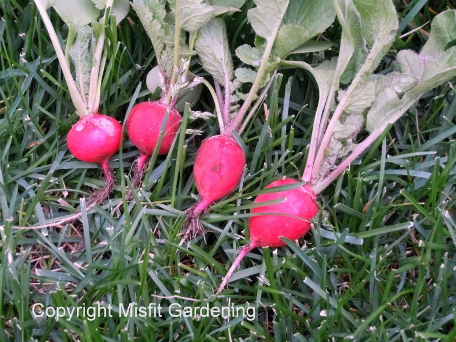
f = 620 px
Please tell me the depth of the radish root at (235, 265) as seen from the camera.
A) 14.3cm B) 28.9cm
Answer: B
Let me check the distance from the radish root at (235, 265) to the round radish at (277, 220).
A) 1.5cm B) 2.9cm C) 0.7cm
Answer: B
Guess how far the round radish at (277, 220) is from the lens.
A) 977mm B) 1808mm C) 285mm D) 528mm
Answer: C
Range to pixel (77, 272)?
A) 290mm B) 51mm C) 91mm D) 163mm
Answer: A
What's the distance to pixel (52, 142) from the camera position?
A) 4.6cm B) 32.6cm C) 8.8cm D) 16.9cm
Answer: B
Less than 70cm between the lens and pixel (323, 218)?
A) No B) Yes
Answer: B
